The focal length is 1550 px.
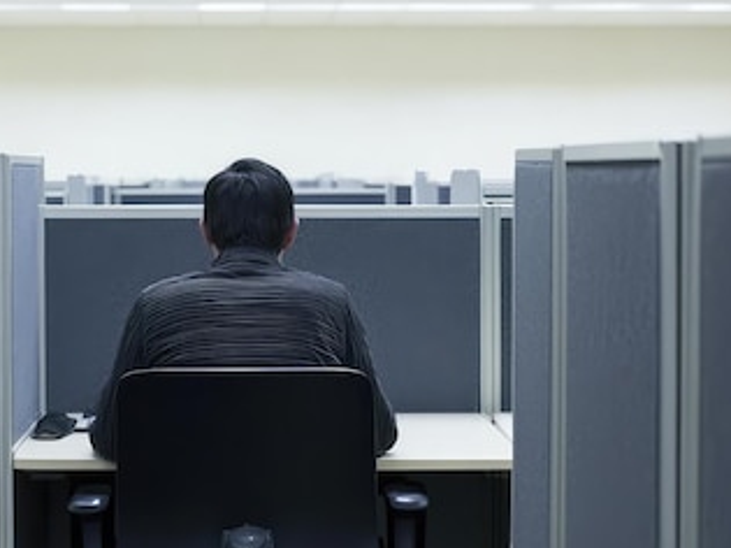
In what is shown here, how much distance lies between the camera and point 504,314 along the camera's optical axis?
2.94 metres

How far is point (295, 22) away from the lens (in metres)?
11.2

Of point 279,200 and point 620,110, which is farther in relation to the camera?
point 620,110

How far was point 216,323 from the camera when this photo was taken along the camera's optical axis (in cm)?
231

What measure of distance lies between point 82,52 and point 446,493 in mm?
9059

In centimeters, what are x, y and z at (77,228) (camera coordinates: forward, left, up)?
(287, 54, 9)

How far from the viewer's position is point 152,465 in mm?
2085

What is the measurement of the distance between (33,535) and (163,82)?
29.5 feet

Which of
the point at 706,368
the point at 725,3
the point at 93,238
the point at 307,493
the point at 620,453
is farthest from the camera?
the point at 725,3

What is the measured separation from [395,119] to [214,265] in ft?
30.1

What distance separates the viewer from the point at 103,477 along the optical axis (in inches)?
102

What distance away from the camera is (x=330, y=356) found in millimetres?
2325

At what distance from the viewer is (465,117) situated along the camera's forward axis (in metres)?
11.5

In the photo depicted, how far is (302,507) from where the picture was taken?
2113 mm

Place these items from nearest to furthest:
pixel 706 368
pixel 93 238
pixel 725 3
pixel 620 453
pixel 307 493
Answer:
pixel 706 368
pixel 620 453
pixel 307 493
pixel 93 238
pixel 725 3

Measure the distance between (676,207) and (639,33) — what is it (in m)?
10.7

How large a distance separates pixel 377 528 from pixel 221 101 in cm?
951

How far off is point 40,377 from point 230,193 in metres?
0.67

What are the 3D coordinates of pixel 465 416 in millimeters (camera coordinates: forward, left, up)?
(2908, -185, -267)

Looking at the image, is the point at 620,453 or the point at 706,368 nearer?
the point at 706,368

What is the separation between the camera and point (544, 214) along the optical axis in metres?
1.91

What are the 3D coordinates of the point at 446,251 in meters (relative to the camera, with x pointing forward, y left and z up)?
(2.92, -0.15, 0.04)

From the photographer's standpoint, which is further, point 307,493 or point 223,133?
point 223,133
